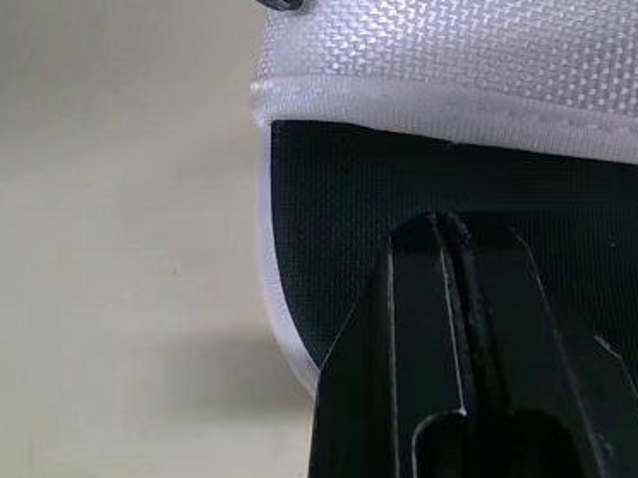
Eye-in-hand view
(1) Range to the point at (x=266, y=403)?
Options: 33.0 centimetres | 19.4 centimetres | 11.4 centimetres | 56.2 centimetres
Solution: 11.4 centimetres
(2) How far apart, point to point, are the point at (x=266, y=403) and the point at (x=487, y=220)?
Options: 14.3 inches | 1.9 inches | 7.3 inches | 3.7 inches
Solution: 1.9 inches
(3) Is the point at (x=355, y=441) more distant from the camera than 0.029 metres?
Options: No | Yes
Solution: Yes
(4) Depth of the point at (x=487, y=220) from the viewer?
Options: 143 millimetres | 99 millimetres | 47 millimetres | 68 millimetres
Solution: 99 millimetres
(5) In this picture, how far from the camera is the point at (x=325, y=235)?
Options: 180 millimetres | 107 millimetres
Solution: 107 millimetres
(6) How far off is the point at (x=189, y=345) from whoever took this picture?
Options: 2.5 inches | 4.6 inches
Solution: 4.6 inches
